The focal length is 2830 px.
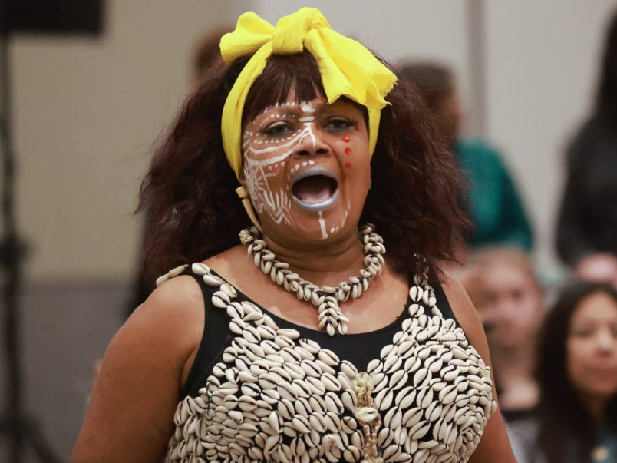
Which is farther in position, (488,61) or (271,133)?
(488,61)

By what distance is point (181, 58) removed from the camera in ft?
36.4

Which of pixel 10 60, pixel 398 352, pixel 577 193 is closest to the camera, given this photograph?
pixel 398 352

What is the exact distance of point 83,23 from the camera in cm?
907

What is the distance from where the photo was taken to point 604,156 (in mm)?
8815

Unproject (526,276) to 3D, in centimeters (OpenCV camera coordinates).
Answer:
(63, 13, 818)

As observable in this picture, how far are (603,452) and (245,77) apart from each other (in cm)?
294

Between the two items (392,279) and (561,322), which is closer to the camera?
(392,279)

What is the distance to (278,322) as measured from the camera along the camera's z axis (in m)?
3.92

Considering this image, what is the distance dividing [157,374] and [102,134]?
7061 mm

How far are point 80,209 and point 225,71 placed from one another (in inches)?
261

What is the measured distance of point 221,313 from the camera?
390 cm

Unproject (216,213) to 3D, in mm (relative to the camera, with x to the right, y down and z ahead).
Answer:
(-137, -28, 4230)

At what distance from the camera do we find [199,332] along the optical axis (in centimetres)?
386

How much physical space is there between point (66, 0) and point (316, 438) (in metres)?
5.38

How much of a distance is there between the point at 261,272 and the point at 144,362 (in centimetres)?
28

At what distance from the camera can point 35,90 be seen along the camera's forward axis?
10.6 m

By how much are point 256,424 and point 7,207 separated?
5.48m

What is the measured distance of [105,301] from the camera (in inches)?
432

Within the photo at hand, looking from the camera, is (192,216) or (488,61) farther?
(488,61)

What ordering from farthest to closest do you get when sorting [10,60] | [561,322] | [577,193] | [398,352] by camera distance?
1. [10,60]
2. [577,193]
3. [561,322]
4. [398,352]

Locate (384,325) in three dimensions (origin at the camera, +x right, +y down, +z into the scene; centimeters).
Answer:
(11, 13, 403)

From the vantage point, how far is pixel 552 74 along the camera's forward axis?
1251cm
